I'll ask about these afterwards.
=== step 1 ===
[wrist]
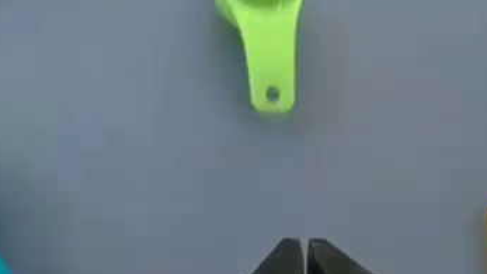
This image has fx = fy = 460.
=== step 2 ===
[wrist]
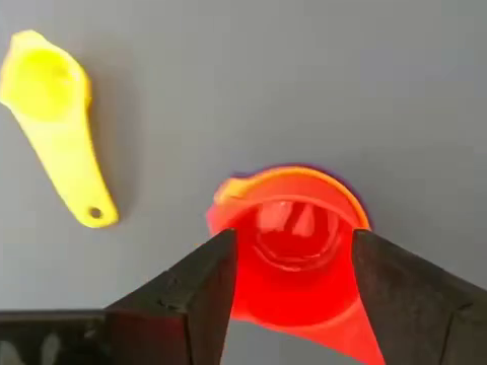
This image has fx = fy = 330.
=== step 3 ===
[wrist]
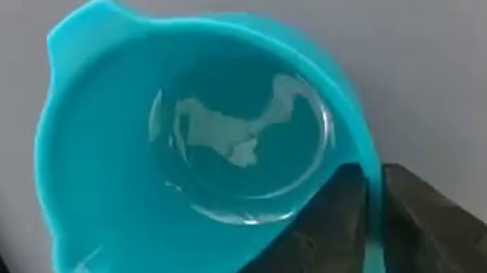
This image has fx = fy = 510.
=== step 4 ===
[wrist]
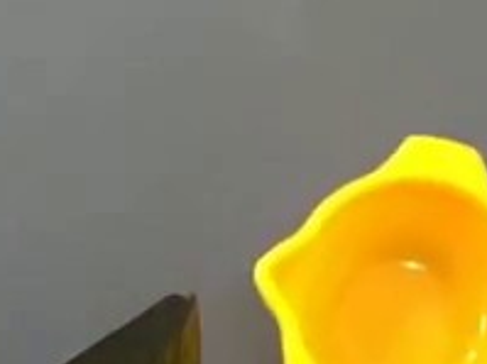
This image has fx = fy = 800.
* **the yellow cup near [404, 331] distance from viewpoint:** 15.7 centimeters
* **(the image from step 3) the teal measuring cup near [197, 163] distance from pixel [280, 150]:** 2.4 centimeters
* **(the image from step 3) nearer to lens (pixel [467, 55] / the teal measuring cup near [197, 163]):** Pixel [467, 55]
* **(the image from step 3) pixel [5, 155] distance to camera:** 18.2 centimeters
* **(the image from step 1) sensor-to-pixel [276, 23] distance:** 32.8 centimeters
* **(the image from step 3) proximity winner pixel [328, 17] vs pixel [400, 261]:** Pixel [400, 261]
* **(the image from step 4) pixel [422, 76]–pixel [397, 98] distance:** 0.9 centimeters
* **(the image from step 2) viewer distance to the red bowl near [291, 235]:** 19.1 centimeters
